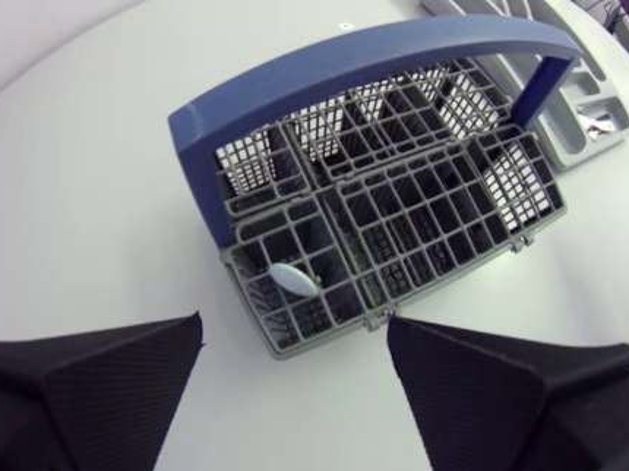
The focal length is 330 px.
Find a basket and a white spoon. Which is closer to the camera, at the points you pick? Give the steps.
Basket: at (426, 205), depth ≈ 17.1 cm
White spoon: at (296, 274), depth ≈ 14.1 cm
Depths: 14.1 < 17.1
Closer: white spoon
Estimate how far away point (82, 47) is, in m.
0.404
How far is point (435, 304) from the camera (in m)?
0.274
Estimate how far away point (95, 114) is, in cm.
35.2
